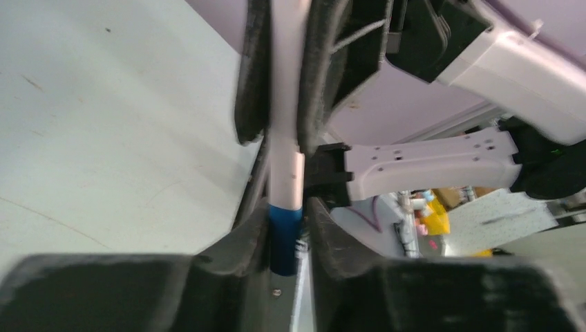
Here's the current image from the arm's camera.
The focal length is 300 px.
how far away is the spot at pixel (109, 211) from the camera in this shot
Reply in plain English. Answer: Approximately 30.2 cm.
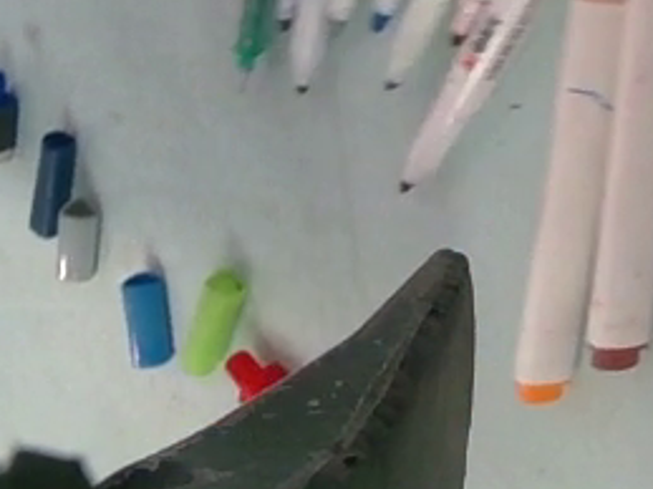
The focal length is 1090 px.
how far away is the spot at pixel (26, 293) from the camera in this shot
Reply in plain English. Answer: Approximately 48.2 cm.
